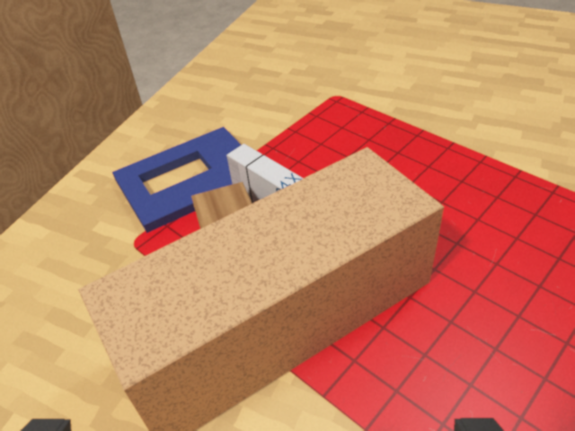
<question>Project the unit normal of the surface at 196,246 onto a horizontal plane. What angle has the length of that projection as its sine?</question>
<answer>About 0°</answer>
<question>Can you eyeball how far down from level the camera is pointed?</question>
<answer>About 45°</answer>
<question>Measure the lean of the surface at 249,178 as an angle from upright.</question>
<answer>About 0°</answer>
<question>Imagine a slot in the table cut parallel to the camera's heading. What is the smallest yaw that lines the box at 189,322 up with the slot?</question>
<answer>About 61°</answer>
